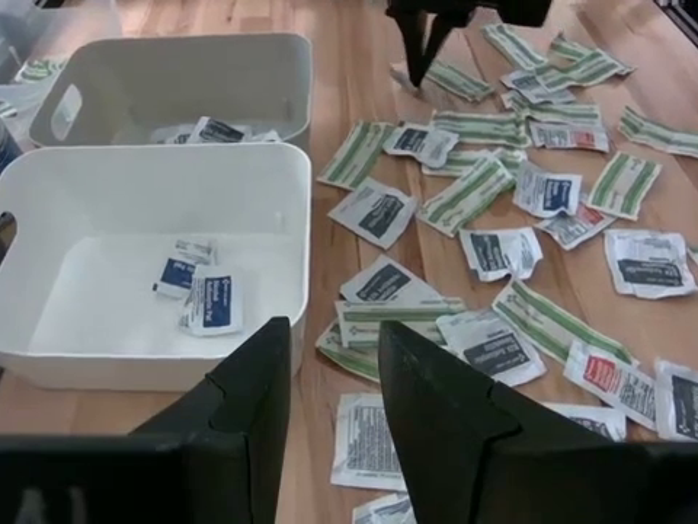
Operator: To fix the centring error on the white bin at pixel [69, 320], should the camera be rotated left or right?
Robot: left
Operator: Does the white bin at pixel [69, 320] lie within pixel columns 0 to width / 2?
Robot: yes
